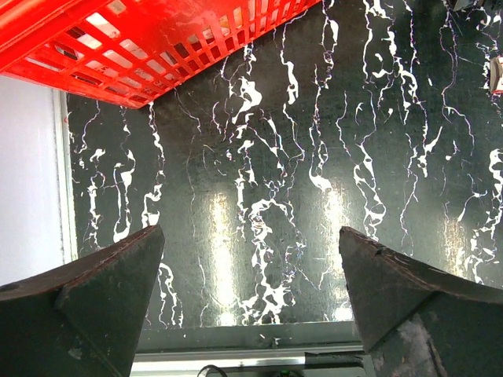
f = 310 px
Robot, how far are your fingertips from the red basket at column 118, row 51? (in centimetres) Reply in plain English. My estimate: 18.2 centimeters.
